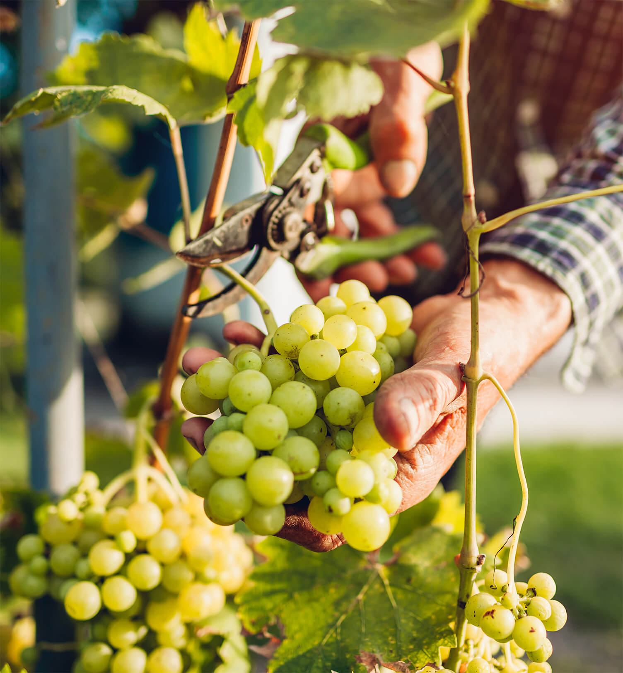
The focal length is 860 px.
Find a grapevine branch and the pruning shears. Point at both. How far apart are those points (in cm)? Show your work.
Grapevine branch: at (207, 225), depth ≈ 36.8 cm
Pruning shears: at (290, 223), depth ≈ 39.7 cm
Gap across the image ≈ 3.5 cm
Depth gap = 39.7 − 36.8 = 2.9 cm
Total distance = √(gap across the image² + depth gap²) = √(3.5² + 2.9²) = 4.5 cm
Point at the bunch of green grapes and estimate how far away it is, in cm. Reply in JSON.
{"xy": [306, 421], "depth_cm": 32.0}
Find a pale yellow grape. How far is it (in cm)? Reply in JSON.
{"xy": [200, 601], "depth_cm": 37.7}
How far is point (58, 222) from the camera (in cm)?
44.9
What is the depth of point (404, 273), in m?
0.536
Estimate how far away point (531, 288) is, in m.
0.445
